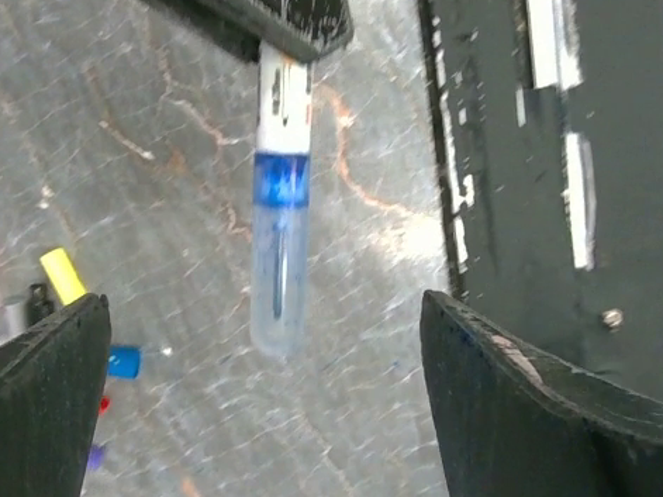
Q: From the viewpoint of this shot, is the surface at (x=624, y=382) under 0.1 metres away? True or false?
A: False
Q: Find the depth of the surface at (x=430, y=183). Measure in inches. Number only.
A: 12.9
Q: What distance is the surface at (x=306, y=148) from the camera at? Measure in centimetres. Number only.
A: 12.3
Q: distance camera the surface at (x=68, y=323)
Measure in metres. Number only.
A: 0.114
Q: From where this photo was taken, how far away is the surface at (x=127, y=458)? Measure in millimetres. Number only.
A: 353
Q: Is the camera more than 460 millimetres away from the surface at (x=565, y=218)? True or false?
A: False
